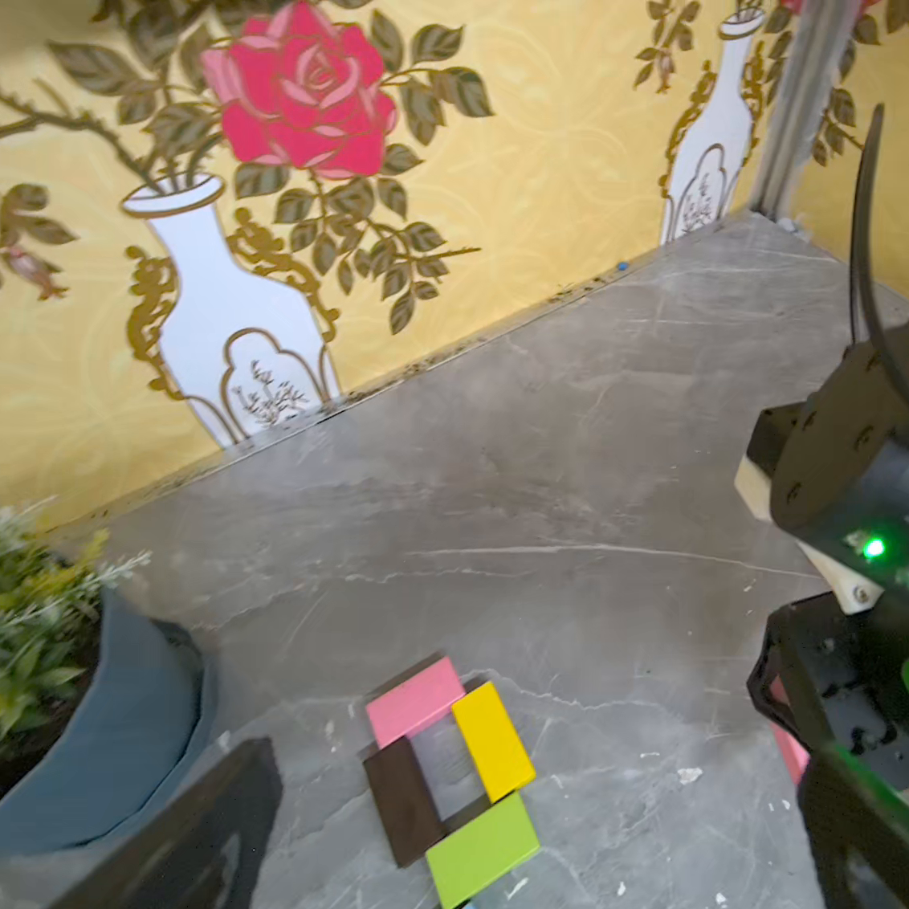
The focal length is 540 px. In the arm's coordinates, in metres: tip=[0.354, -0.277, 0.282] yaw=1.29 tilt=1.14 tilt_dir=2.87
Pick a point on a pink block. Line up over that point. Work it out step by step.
Pink block: pixel (420, 700)
Spot straight below the gripper: (538, 874)
Offset right in the picture ≈ -0.076 m
Offset up in the picture ≈ 0.086 m
Picture right, in the arm's axes = (cos(yaw), sin(yaw)) = (cos(1.29), sin(1.29)) = (0.277, 0.961)
Picture up, in the arm's axes = (-sin(yaw), cos(yaw)) = (-0.961, 0.277)
Move = offset right × picture right + offset up × picture up = -0.076 × (0.277, 0.961) + 0.086 × (-0.961, 0.277) = (-0.104, -0.049) m
Goal = tip + move = (0.354, -0.277) + (-0.104, -0.049) = (0.250, -0.326) m
Distance to move = √((-0.104)² + (-0.049)²) = 0.115 m
Lined up already (within 0.02 m)? 0.115 ≥ 0.02, so no
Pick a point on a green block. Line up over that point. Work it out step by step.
Green block: pixel (495, 841)
Spot straight below the gripper: (538, 874)
Offset right in the picture ≈ -0.024 m
Offset up in the picture ≈ 0.014 m
Picture right, in the arm's axes = (cos(yaw), sin(yaw)) = (cos(1.29), sin(1.29)) = (0.277, 0.961)
Picture up, in the arm's axes = (-sin(yaw), cos(yaw)) = (-0.961, 0.277)
Move = offset right × picture right + offset up × picture up = -0.024 × (0.277, 0.961) + 0.014 × (-0.961, 0.277) = (-0.020, -0.019) m
Goal = tip + move = (0.354, -0.277) + (-0.020, -0.019) = (0.334, -0.296) m
Distance to move = √((-0.020)² + (-0.019)²) = 0.028 m
Lined up already (within 0.02 m)? 0.028 ≥ 0.02, so no
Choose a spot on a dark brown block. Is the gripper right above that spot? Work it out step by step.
Dark brown block: pixel (404, 800)
Spot straight below the gripper: (538, 874)
Offset right in the picture ≈ -0.079 m
Offset up in the picture ≈ 0.033 m
Picture right, in the arm's axes = (cos(yaw), sin(yaw)) = (cos(1.29), sin(1.29)) = (0.277, 0.961)
Picture up, in the arm's axes = (-sin(yaw), cos(yaw)) = (-0.961, 0.277)
Move = offset right × picture right + offset up × picture up = -0.079 × (0.277, 0.961) + 0.033 × (-0.961, 0.277) = (-0.054, -0.067) m
Goal = tip + move = (0.354, -0.277) + (-0.054, -0.067) = (0.300, -0.344) m
Distance to move = √((-0.054)² + (-0.067)²) = 0.086 m
Lined up (within 0.02 m)? 0.086 ≥ 0.02, so no
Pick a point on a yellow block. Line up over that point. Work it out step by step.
Yellow block: pixel (484, 720)
Spot straight below the gripper: (538, 874)
Offset right in the picture ≈ -0.033 m
Offset up in the picture ≈ 0.074 m
Picture right, in the arm's axes = (cos(yaw), sin(yaw)) = (cos(1.29), sin(1.29)) = (0.277, 0.961)
Picture up, in the arm's axes = (-sin(yaw), cos(yaw)) = (-0.961, 0.277)
Move = offset right × picture right + offset up × picture up = -0.033 × (0.277, 0.961) + 0.074 × (-0.961, 0.277) = (-0.080, -0.011) m
Goal = tip + move = (0.354, -0.277) + (-0.080, -0.011) = (0.274, -0.288) m
Distance to move = √((-0.080)² + (-0.011)²) = 0.081 m
Lined up already (within 0.02 m)? 0.081 ≥ 0.02, so no
